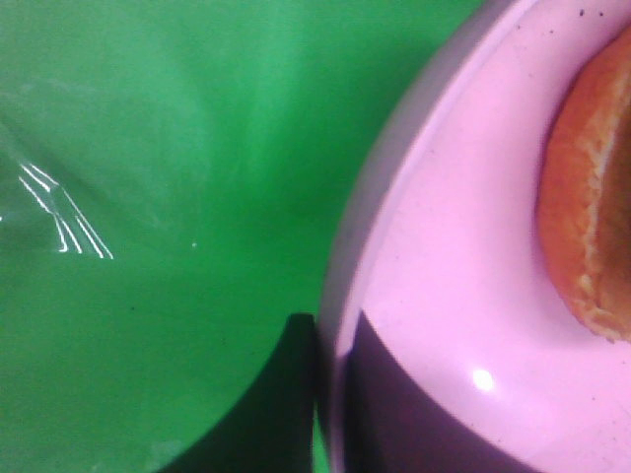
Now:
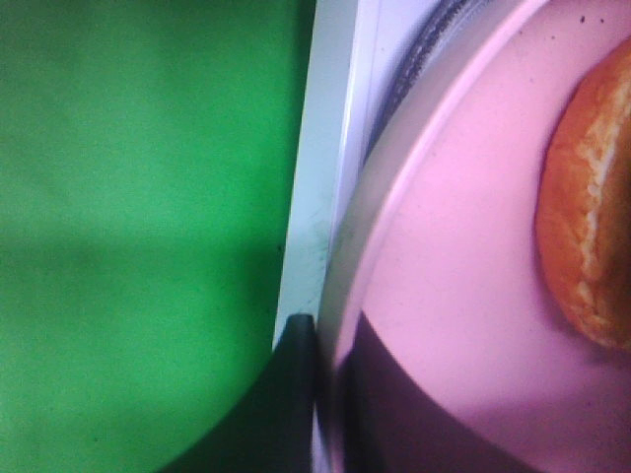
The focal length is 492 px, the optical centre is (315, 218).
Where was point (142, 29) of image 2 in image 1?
out of view
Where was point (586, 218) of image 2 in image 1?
moved
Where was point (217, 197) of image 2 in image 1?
out of view
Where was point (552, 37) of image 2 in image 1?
moved
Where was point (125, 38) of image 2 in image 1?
out of view
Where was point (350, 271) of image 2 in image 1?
moved
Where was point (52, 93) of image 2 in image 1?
out of view
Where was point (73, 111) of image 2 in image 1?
out of view
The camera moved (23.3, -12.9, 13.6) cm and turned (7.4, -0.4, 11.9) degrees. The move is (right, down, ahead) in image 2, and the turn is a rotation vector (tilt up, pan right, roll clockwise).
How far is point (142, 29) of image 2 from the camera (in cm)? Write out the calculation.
Match in image 1: out of view, so can't triangulate
Estimated depth ~ 17.0 cm
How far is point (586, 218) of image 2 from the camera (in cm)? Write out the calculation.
Match in image 1: it moved, so can't triangulate
Estimated depth ~ 12.7 cm
